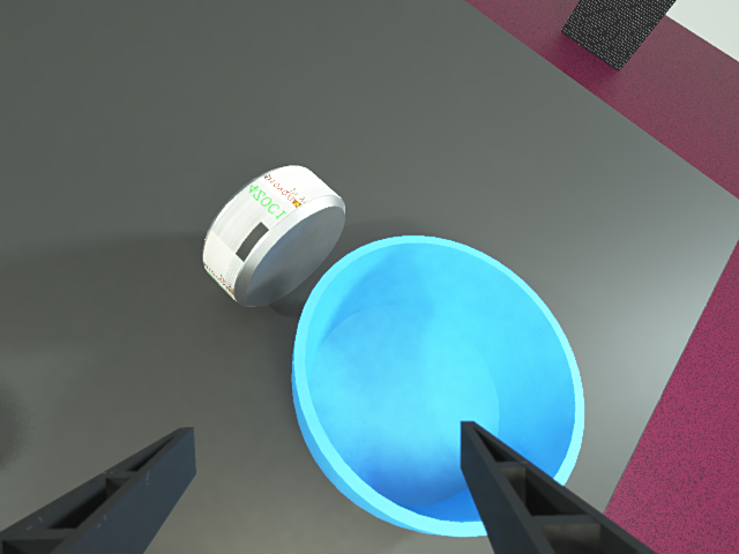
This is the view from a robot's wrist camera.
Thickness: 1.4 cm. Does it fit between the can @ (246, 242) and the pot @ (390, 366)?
yes

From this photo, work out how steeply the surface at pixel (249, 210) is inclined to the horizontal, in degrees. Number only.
27

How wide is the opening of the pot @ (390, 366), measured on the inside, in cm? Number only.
14.0

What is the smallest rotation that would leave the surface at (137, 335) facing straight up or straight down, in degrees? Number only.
0

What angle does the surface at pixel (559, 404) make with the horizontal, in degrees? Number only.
88

